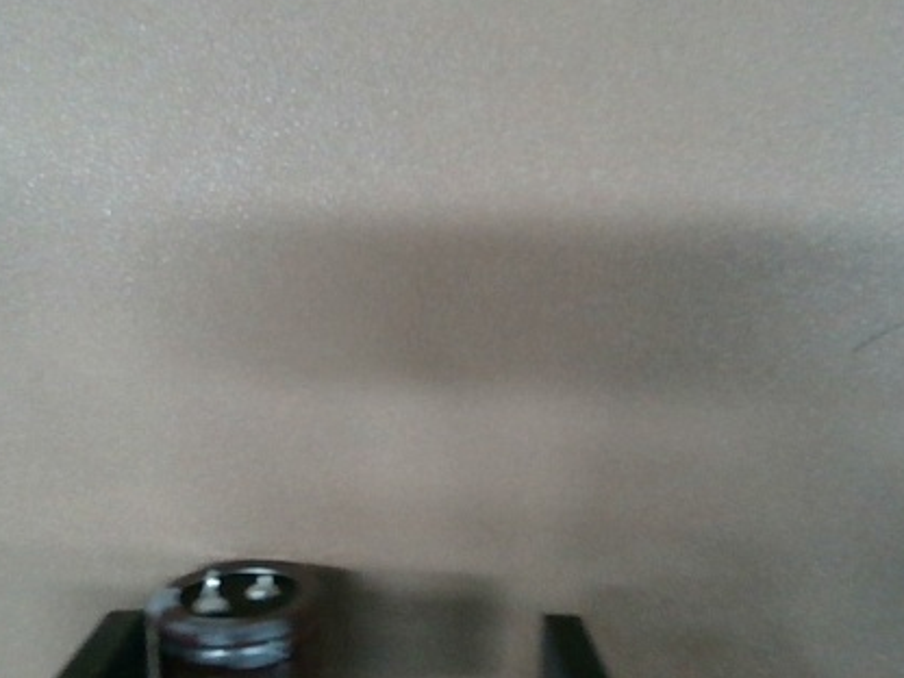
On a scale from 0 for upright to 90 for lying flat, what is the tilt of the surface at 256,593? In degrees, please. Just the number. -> 2
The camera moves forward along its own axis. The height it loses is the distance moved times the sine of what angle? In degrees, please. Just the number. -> 82
